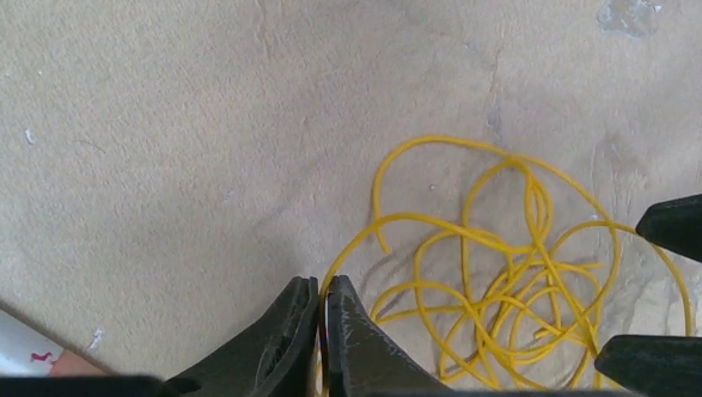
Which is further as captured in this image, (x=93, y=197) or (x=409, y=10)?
(x=409, y=10)

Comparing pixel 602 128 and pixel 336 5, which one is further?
pixel 602 128

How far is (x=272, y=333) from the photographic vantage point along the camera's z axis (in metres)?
0.097

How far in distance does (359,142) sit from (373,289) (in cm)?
5.1

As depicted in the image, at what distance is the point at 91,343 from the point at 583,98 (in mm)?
198

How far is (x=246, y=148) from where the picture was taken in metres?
0.159

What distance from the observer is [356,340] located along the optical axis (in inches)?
3.72

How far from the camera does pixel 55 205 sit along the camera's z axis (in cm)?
14.0

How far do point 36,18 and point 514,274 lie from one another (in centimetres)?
17.9

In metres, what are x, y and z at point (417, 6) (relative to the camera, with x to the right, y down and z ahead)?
(0.023, -0.066, 0.178)

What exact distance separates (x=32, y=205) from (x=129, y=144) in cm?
3.0

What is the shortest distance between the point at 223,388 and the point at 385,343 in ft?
0.110

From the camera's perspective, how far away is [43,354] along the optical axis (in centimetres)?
13.4

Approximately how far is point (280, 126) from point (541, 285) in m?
0.123

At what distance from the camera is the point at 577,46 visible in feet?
0.678

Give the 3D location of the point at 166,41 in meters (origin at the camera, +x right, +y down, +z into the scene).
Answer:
(-0.053, -0.045, 0.148)

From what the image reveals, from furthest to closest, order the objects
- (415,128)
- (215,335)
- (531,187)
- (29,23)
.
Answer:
(531,187) → (415,128) → (215,335) → (29,23)

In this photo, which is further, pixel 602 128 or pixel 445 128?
pixel 602 128

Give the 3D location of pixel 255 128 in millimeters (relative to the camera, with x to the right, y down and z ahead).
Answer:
(-30, -22, 160)

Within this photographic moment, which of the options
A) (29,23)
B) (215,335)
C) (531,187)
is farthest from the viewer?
(531,187)

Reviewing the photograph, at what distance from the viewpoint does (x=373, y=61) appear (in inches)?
6.81

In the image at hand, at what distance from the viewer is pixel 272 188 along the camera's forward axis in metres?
0.163

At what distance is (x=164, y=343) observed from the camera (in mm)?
153
